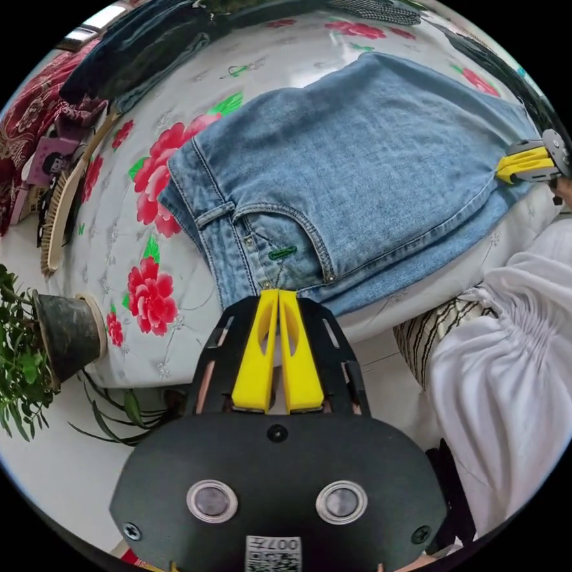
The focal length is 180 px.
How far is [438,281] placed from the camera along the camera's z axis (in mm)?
189

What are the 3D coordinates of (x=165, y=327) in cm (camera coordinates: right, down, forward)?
(-20.2, 6.8, 26.1)

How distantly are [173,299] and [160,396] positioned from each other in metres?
0.820

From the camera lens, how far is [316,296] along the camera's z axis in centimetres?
18.0

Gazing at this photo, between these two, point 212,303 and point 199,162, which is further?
point 212,303

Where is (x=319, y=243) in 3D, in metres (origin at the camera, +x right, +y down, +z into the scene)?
(0.031, -0.040, 0.166)

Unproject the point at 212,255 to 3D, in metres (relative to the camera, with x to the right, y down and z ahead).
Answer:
(-0.081, -0.035, 0.191)

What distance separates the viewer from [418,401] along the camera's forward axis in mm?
1058

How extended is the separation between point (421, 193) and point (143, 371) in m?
0.549

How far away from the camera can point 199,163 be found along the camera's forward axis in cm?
16.5

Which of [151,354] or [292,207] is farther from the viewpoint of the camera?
[151,354]

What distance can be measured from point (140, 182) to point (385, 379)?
1.513 m

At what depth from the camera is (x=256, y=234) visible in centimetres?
18.0

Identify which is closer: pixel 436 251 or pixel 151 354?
pixel 436 251

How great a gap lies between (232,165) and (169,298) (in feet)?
0.703

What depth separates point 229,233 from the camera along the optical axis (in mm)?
186

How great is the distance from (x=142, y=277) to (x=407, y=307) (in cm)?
41.4

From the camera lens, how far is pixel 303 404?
0.060 meters

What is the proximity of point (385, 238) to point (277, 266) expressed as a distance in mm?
109

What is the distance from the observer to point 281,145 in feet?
0.539

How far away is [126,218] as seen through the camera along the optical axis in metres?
0.255
